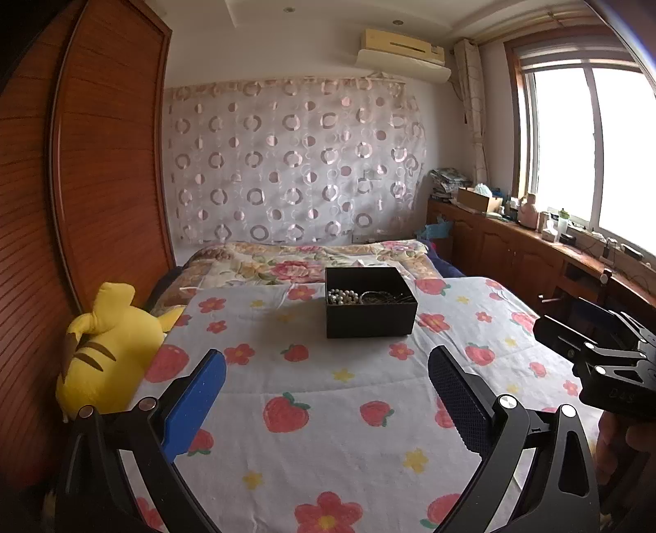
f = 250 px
The segment joining the flowered bed cover located at (328, 390) and point (358, 259) has a length of 1.04 m.
The camera sees the folded floral quilt located at (304, 258) at a depth of 1.35 m.
From the lens, point (446, 252) is about 1.92 m away.
